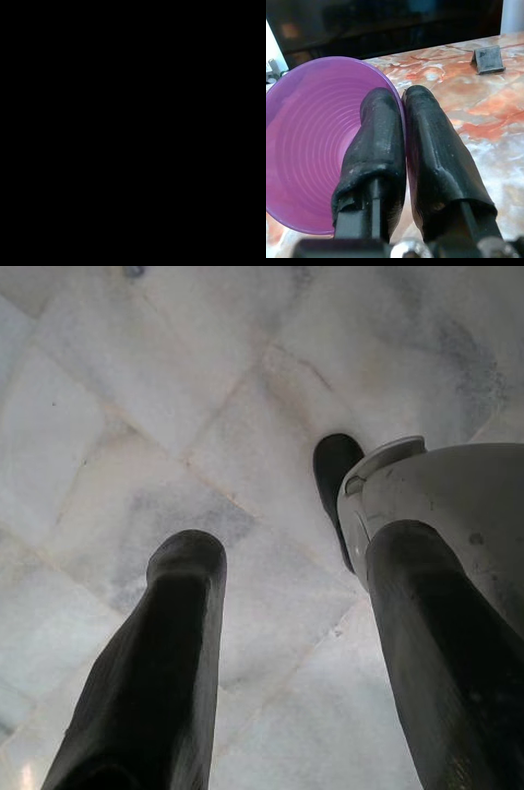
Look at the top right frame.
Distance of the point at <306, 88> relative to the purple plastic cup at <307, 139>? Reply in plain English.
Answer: Close to 3.1 centimetres.
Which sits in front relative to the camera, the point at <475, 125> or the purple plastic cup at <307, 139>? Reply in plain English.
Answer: The purple plastic cup at <307, 139>, by the look of it.
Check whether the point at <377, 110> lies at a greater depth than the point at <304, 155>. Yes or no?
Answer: no
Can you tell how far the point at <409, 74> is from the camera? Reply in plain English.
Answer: Somewhere near 61.6 centimetres.
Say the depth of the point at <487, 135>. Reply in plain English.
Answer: Around 34.6 centimetres.
